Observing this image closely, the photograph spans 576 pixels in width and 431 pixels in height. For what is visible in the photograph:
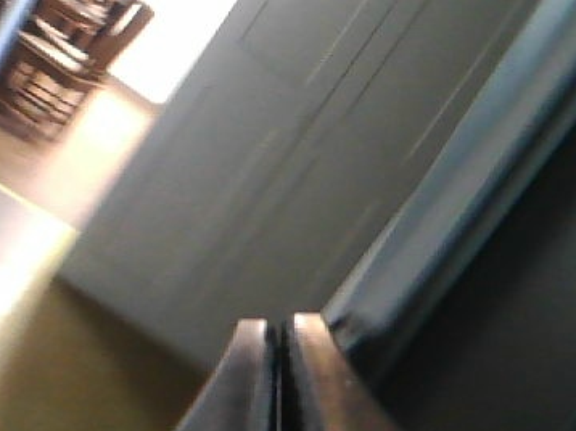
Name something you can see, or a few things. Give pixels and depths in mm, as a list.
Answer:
- pale wall (311, 124): 2409 mm

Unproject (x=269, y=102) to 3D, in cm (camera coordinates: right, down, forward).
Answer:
(-5.8, -34.3, 238.4)

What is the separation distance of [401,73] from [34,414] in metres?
1.349

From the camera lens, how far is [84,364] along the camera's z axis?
7.190 ft

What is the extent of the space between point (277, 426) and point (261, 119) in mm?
2321

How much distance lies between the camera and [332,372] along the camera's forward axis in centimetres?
10.1

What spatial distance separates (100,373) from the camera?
2.185m

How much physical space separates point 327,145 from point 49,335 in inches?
38.62

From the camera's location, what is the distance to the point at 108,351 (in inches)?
90.80

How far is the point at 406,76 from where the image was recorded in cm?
231.7

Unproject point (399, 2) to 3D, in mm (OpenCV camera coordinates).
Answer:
(310, -594, 2188)

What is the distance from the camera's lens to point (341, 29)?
2.312m

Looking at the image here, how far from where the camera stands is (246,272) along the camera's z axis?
2471mm

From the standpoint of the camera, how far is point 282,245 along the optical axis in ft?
8.059

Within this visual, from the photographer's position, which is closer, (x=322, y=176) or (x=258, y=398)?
(x=258, y=398)

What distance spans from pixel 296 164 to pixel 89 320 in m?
0.798
